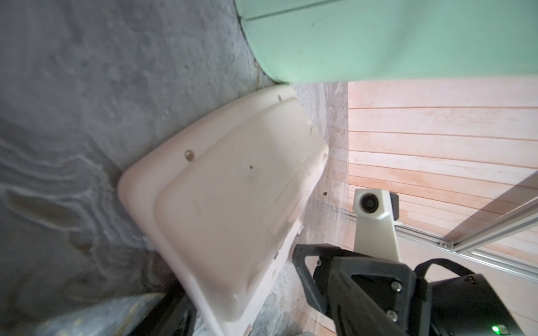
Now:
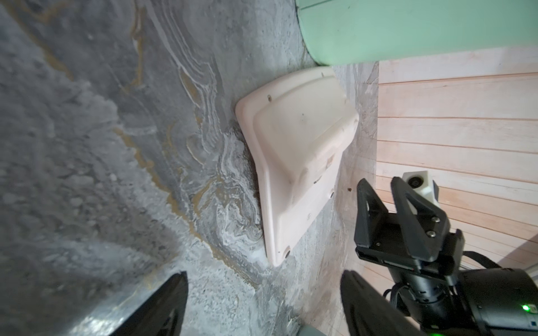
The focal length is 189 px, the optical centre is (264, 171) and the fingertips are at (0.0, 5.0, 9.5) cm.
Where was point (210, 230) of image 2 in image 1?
out of view
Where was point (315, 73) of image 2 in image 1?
[269, 98]
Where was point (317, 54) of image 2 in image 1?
[276, 74]
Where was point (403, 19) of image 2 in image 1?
[389, 44]
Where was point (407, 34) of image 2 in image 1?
[393, 61]
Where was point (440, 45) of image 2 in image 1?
[433, 73]
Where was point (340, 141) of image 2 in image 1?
[306, 191]
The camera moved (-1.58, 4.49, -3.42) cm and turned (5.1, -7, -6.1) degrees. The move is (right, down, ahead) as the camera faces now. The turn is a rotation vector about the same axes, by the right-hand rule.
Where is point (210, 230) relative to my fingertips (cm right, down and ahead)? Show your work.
In image 1: out of view, so can't triangulate
Depth ≈ 11.5 cm
Right of the camera ≈ -3.3 cm
Down from the camera ≈ 3.3 cm
Offset = (right, down, depth) − fingertips = (-3.3, 3.3, 11.5) − (0.0, 5.0, 9.5) = (-3.3, -1.7, 2.0) cm
Is that point where the fingertips would close? no
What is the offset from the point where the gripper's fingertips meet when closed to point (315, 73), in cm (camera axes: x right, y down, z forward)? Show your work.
In image 1: (269, 98)
Lens distortion: small
Corrected for the turn = (269, 98) rotated by (-5.1, 7, 6.1) degrees = (299, 118)
Disparity in y = 118 − 73 = 45 px
Pixels from centre = 118 − 171 = -53 px
Depth = (focal length × move down − pixels from centre × move ahead) / disparity = (189 × 4.49 − (-53) × (-3.42)) / 45 = (848.61 − 181.26) / 45 = 667.35 / 45 = 14.8 cm
Right of the camera ≈ 4.0 cm
Down from the camera ≈ -7.2 cm
Offset = (right, down, depth) − fingertips = (4.0, -7.2, 14.8) − (0.0, 5.0, 9.5) = (4.0, -12.2, 5.3) cm
Is that point where the fingertips would close? no
